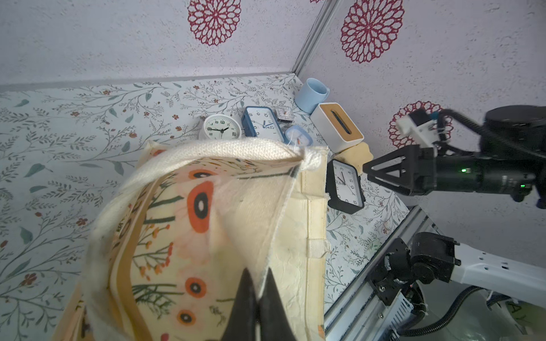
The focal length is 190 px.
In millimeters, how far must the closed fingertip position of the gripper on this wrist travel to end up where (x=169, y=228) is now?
62

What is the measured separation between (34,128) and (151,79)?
27.4cm

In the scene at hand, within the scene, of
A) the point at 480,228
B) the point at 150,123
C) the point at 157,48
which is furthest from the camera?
the point at 480,228

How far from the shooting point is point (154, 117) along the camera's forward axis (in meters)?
0.49

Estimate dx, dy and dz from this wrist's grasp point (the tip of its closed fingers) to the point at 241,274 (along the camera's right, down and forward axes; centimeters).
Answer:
(-1.0, 0.2, 0.5)

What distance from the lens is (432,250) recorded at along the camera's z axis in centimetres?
39.7

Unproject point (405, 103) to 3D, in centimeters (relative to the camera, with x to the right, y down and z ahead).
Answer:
(49.1, -20.4, 64.0)

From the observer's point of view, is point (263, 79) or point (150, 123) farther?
point (263, 79)

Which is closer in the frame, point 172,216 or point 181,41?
point 172,216

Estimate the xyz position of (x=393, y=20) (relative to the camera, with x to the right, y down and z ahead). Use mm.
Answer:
(424, -438, 602)

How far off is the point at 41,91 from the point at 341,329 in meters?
0.81

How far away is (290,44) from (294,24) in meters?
0.07

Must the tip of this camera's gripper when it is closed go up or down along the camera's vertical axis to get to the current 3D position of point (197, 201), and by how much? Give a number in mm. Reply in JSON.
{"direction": "up", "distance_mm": 31}

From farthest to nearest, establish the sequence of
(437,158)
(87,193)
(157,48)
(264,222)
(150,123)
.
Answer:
(157,48)
(150,123)
(87,193)
(437,158)
(264,222)

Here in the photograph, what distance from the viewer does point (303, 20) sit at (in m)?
0.73

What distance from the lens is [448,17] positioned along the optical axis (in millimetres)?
512

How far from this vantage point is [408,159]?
30.7 centimetres

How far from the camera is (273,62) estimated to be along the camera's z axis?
81.0 centimetres

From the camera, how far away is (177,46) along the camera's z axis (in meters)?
0.56

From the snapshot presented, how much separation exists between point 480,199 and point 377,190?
0.886ft

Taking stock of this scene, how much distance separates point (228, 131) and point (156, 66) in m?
0.30

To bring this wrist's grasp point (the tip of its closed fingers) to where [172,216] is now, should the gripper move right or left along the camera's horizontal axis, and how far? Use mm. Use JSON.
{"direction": "left", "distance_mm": 55}

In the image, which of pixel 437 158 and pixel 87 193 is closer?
pixel 437 158

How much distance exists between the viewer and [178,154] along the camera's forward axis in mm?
135

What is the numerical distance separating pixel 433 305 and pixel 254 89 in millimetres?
797

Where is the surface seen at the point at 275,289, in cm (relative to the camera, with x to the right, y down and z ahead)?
(0.6, 4.5, 7.6)

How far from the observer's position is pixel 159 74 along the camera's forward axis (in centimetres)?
57.7
